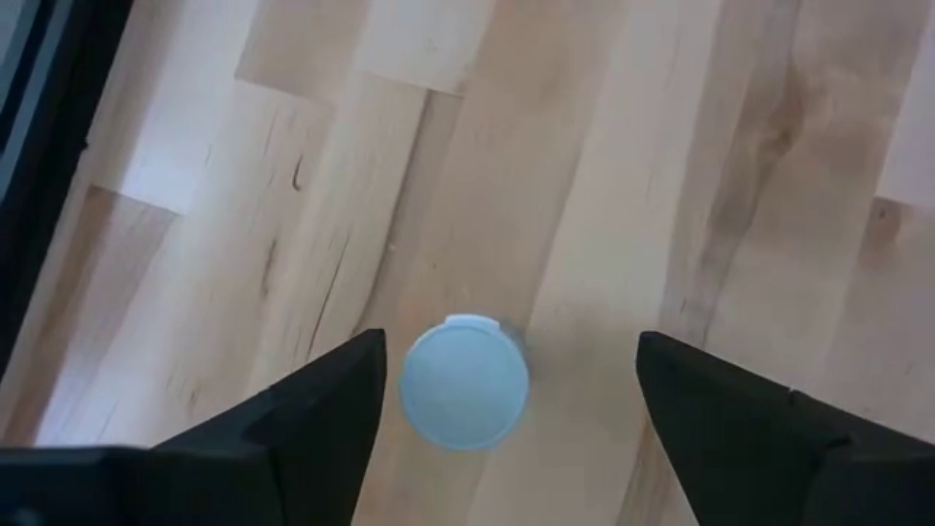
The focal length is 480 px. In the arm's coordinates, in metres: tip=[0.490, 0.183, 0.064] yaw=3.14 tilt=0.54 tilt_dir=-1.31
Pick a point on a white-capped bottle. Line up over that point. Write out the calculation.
White-capped bottle: at (466, 382)
Where the gripper would land: (515, 349)
Offset right in the image ≈ -0.009 m
Offset up in the image ≈ -0.006 m
Image right, in the arm's axes = (cos(yaw), sin(yaw)) = (cos(3.14), sin(3.14)) = (-1.000, 0.002)
Image up, in the arm's axes = (-sin(yaw), cos(yaw)) = (-0.002, -1.000)
Move = offset right × image right + offset up × image up = -0.009 × (-1.000, 0.002) + (-0.006) × (-0.002, -1.000) = (0.009, 0.006) m
New position = tip + move = (0.490, 0.183) + (0.009, 0.006) = (0.499, 0.189) m
Distance to move = √(0.009² + 0.006²) = 0.011 m
Lined up already (within 0.02 m)? 0.011 < 0.02, so yes
